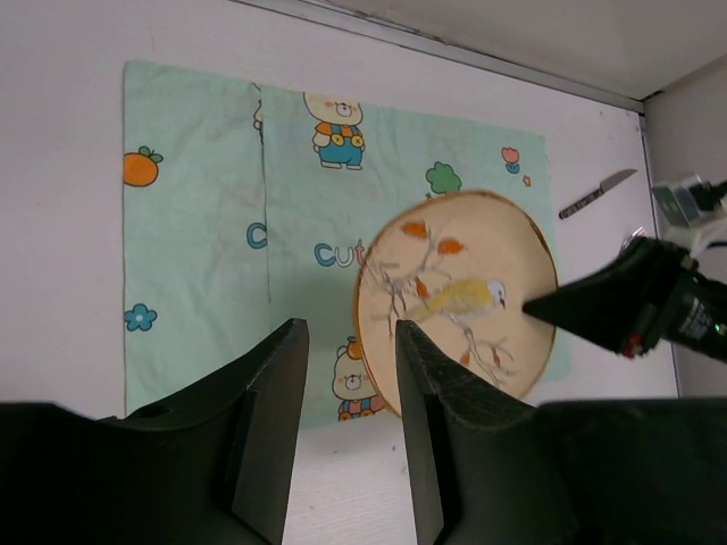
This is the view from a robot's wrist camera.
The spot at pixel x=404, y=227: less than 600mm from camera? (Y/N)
Y
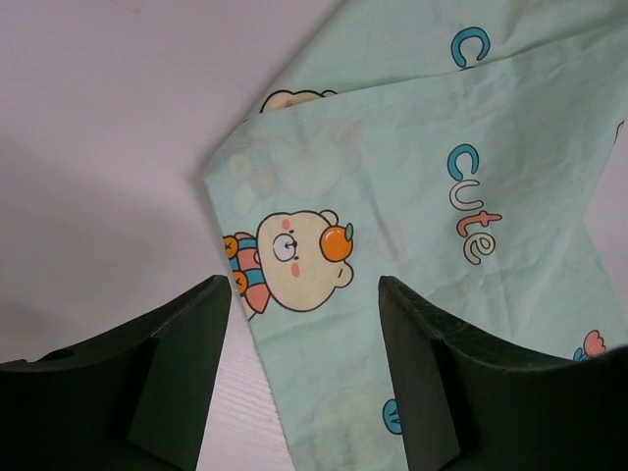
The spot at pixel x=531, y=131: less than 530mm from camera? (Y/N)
Y
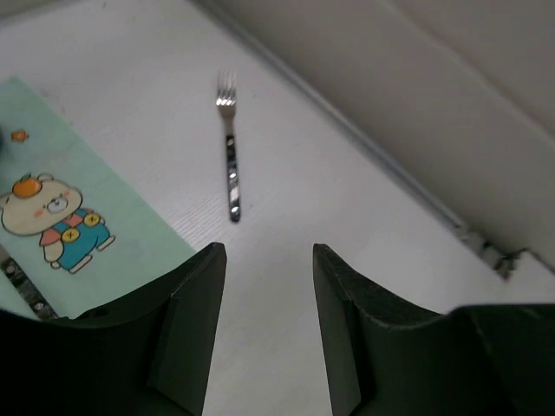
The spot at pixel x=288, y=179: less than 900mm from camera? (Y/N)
Y
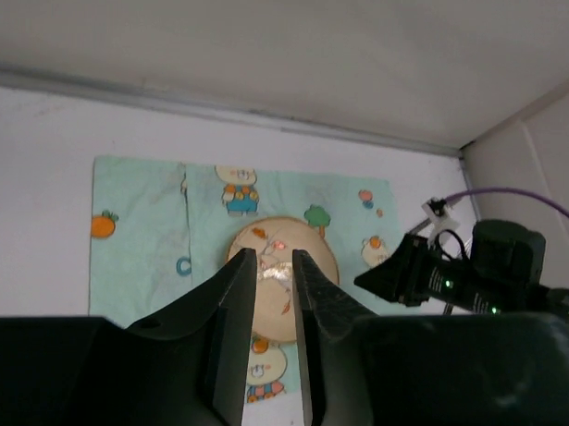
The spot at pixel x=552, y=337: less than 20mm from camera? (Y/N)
N
